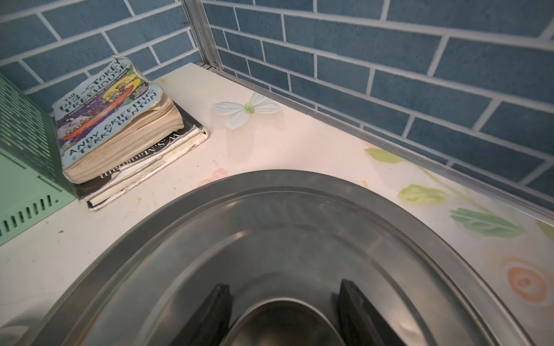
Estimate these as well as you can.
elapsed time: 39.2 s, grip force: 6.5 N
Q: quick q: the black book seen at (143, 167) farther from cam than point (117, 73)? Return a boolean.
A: False
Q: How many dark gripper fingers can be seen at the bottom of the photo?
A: There are two dark gripper fingers.
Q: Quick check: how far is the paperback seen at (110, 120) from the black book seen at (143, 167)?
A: ~67 mm
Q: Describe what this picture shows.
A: A large metal lid lies on a flower-patterned surface in front of the gripper, with a stack of books and a green plastic basket to the left and a blue brick-patterned wall behind.
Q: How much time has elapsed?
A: 39.2 s
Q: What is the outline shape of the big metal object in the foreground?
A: Round, like a disc
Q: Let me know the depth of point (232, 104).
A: ~314 mm
